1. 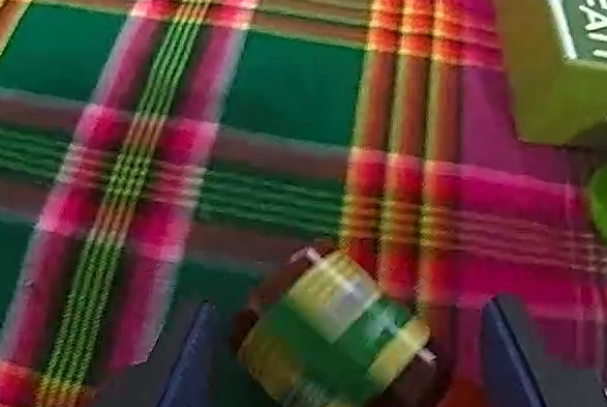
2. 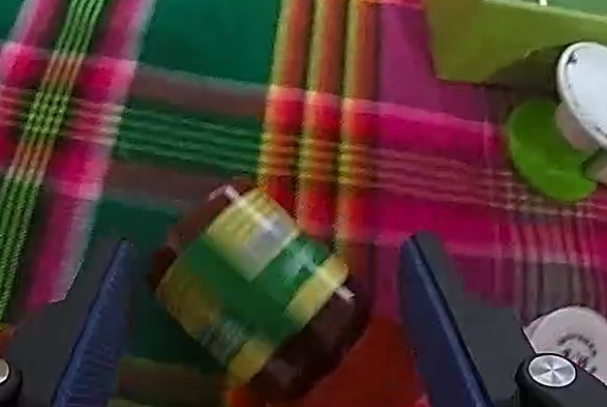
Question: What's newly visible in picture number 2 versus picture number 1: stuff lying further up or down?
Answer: down

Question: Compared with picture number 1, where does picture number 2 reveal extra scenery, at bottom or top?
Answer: bottom

